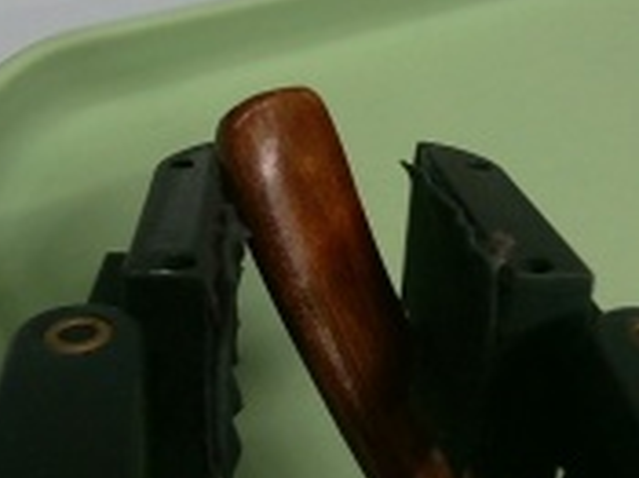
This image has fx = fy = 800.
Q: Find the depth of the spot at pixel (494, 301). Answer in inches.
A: 3.0
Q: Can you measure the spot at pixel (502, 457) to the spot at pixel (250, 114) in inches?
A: 1.8
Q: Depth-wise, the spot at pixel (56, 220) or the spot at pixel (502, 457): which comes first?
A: spot at pixel (502, 457)
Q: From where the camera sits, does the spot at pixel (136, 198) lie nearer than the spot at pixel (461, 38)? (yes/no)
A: Yes.
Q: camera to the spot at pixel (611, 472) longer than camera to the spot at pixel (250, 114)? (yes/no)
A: No.
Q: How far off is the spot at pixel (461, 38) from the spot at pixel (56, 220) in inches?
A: 4.2
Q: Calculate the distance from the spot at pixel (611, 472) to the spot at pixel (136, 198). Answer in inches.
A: 3.3
